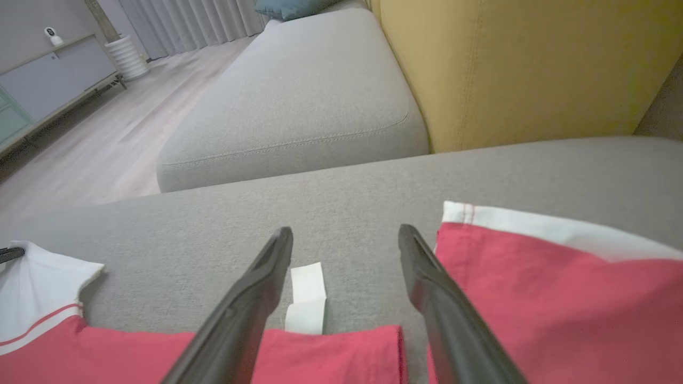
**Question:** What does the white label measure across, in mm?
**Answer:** 26

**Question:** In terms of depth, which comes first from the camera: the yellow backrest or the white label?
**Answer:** white label

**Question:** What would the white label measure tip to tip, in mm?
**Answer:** 54

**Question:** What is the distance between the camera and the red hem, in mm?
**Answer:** 167

